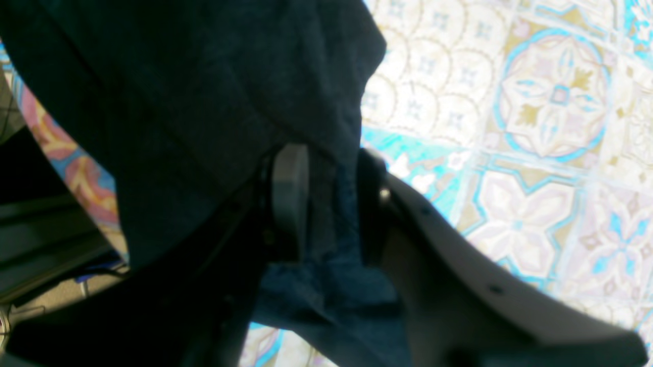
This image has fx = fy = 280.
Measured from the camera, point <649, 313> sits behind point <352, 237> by 1.9 inches.
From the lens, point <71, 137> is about 5.8 inches away.
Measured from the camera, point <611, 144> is 7.5 inches away.
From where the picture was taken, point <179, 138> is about 5.6 inches away.
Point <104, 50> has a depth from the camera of 5.4 inches.
